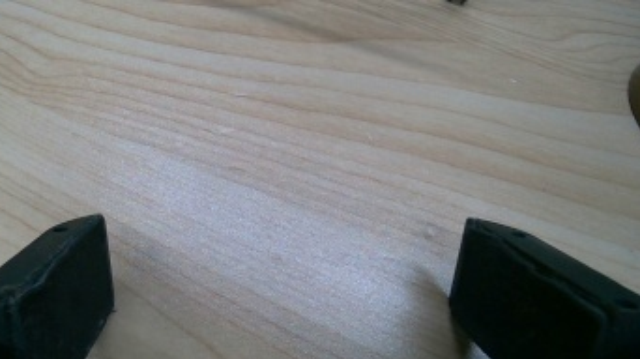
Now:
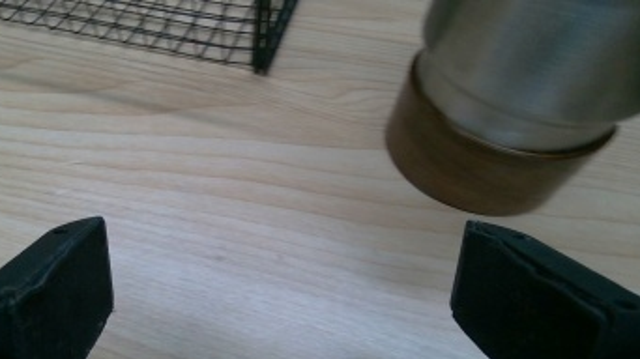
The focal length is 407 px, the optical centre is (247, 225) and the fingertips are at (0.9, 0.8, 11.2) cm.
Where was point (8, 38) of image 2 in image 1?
out of view
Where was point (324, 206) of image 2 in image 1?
[556, 184]
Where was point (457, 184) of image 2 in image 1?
out of view
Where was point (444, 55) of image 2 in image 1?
out of view
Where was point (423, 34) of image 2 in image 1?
out of view
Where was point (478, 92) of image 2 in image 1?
out of view
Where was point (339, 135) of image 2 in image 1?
[568, 92]
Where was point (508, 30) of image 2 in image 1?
out of view
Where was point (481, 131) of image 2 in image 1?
out of view
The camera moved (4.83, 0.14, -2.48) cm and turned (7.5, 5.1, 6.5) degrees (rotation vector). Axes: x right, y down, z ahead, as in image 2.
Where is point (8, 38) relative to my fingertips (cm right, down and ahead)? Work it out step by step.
Same point in image 1: out of view, so can't triangulate
Depth by eye ~ 20.3 cm
Right of the camera ~ -12.0 cm
Down from the camera ~ -9.5 cm
Offset = (right, down, depth) - fingertips = (-12.0, -9.5, 20.3) - (0.9, 0.8, 11.2) = (-12.9, -10.3, 9.1) cm
Between the fingers? no
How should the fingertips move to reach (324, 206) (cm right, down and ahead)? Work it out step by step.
Same point in image 1: (556, 184)
Lens distortion: small
Corrected for the turn = (556, 184) rotated by (-7.5, -5.1, -6.5) degrees = (497, 208)
Disparity in x = 497 - 324 = 173 px
Pixels from centre = 497 - 247 = 250 px
Depth = (focal length * move right - pixels from centre * move ahead) / disparity = (407 * 4.83 - 250 * (-2.48)) / 173 = (1965.81 - (-620)) / 173 = 2585.81 / 173 = 14.9 cm
Right of the camera = (x - centre x) * depth / focal length = (324 - 247) * 14.9 / 407 = 2.8 cm
Down from the camera = (y - centre y) * depth / focal length = (206 - 225) * 14.9 / 407 = -0.7 cm
Offset = (right, down, depth) - fingertips = (2.8, -0.7, 14.9) - (0.9, 0.8, 11.2) = (1.9, -1.5, 3.7) cm
Between the fingers? no
